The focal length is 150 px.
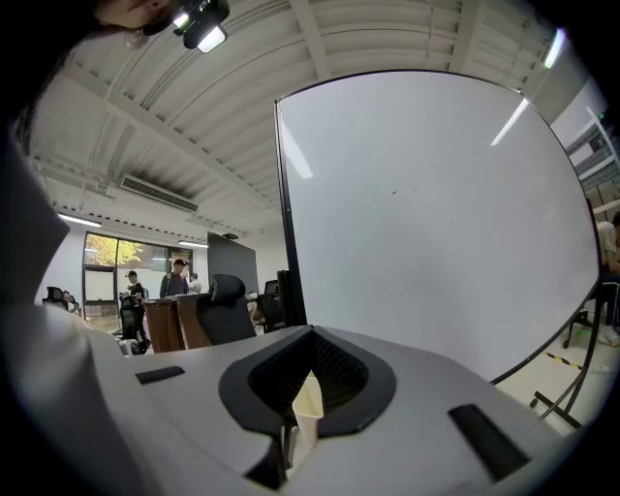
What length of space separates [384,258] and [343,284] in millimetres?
79

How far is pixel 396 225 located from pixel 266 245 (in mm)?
3610

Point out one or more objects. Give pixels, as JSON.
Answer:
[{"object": "cream box", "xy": [308, 401]}]

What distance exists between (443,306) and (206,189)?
3.047m

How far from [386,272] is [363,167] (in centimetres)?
19.8

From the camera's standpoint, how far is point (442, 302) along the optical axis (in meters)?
0.182

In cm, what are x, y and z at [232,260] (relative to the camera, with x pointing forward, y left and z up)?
(152.2, 87.6, -15.0)

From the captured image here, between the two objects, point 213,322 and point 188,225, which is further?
point 188,225

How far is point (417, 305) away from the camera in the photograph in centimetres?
19.5

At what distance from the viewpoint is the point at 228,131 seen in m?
1.363

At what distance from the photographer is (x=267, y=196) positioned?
2824 mm

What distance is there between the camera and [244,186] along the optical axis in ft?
7.628

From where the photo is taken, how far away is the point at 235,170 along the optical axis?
202.3 centimetres

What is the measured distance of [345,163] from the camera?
263 millimetres

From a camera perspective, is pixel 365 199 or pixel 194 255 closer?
pixel 365 199

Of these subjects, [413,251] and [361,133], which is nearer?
[413,251]

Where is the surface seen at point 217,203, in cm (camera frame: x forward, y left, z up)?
(259.1, 188.4, 86.3)

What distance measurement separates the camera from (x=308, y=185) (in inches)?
11.04
